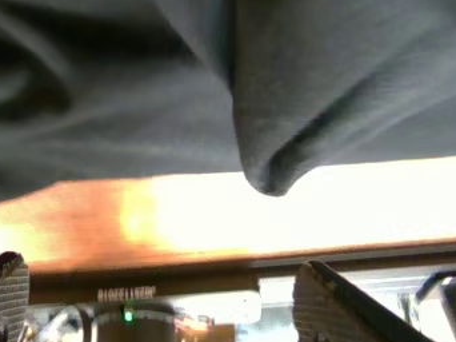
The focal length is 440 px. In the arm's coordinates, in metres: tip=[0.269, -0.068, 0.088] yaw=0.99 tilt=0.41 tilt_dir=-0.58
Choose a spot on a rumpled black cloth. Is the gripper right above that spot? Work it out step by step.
Rumpled black cloth: at (176, 28)
Where the gripper would land: (164, 13)
Offset right in the image ≈ 0.004 m
Offset up in the image ≈ -0.008 m
Image right, in the arm's axes = (cos(yaw), sin(yaw)) = (cos(0.99), sin(0.99)) = (0.549, 0.836)
Image up, in the arm's axes = (-sin(yaw), cos(yaw)) = (-0.836, 0.549)
Move = offset right * image right + offset up * image up = 0.004 * (0.549, 0.836) + (-0.008) * (-0.836, 0.549) = (0.009, -0.001) m
New position = tip + move = (0.269, -0.068) + (0.009, -0.001) = (0.278, -0.069) m
Distance to move = sqrt(0.009^2 + (-0.001)^2) = 0.009 m
Lined up (within 0.02 m)? 0.009 < 0.02, so yes
